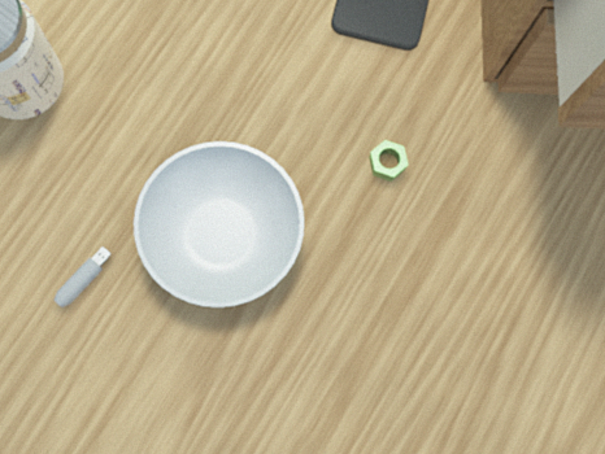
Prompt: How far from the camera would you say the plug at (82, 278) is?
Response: 57.7 cm

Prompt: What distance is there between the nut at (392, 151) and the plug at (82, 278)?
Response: 25.0 cm

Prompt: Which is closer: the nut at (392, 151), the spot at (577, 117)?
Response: The spot at (577, 117)

